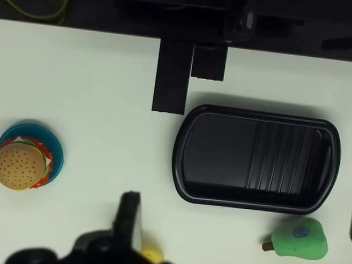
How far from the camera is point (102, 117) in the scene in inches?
23.59

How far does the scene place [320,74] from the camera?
61.3 cm

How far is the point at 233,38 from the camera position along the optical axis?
547mm

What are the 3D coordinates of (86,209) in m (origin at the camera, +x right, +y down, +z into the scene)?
(-0.144, 0.125, 0.623)

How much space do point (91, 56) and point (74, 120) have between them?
3.95 inches

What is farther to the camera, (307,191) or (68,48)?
(307,191)

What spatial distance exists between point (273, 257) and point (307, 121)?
0.787 feet

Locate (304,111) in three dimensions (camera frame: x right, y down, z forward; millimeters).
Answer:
(201, -32, 622)

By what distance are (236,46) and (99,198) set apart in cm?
31.8

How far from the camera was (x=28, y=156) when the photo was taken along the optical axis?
0.543 meters

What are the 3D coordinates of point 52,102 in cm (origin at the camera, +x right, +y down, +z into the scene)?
(-18.4, -4.3, 58.8)

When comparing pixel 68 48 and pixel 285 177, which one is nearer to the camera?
pixel 68 48

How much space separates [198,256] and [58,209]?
0.244m

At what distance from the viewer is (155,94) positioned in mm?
602

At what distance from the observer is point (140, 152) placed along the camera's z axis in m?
0.614

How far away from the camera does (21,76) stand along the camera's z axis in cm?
57.7

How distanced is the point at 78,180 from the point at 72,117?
0.329 feet

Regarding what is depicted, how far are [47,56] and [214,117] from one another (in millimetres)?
264

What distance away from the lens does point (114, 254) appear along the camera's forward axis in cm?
10.9

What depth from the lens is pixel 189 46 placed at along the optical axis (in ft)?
1.946
